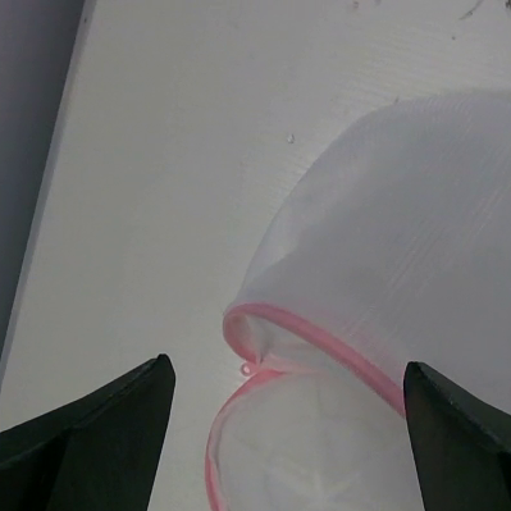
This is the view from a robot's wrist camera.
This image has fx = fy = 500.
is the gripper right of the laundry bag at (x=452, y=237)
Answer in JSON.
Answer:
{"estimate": false}
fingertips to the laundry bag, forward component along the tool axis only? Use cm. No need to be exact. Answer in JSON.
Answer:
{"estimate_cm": 13}
